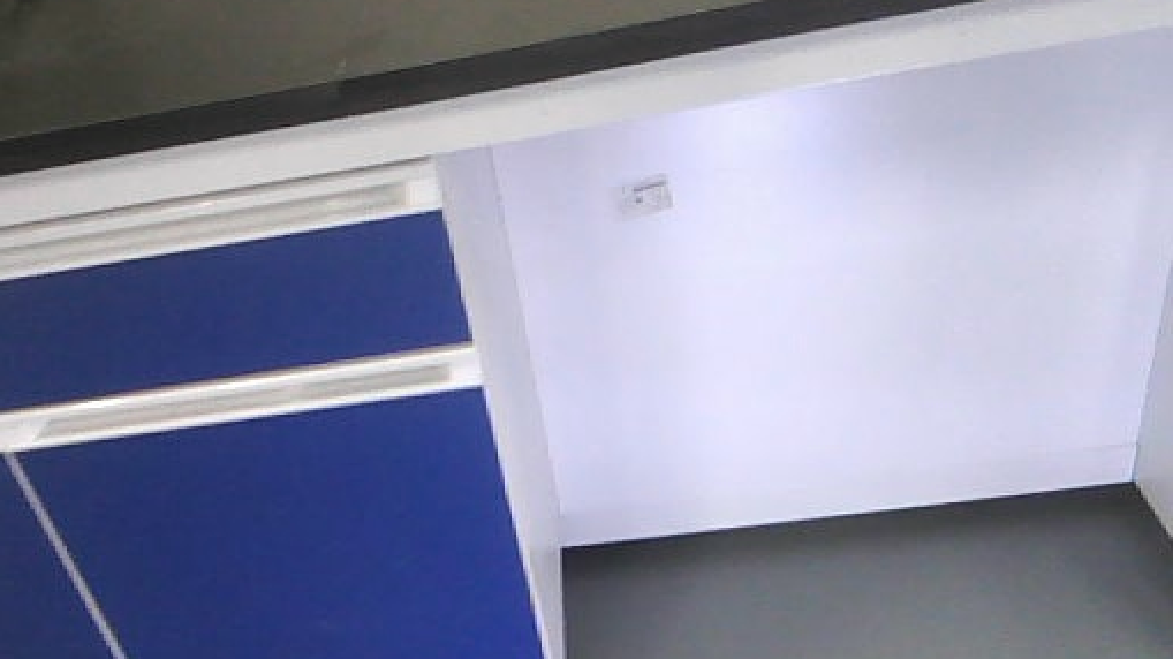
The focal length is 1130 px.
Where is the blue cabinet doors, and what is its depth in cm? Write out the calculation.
Pixel: (238, 586)
Opposite edges: (108, 621), (510, 527)
Size in pixels = sqrt((510 - 108)^2 + (621 - 527)^2) = 413 px
True size: about 38.4 cm
Depth = focal length * true size / size in pixels = 1130 * 38.4 / 413 = 105.1 cm
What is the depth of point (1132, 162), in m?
1.087
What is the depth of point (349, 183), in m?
0.763
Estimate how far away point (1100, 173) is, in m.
1.095
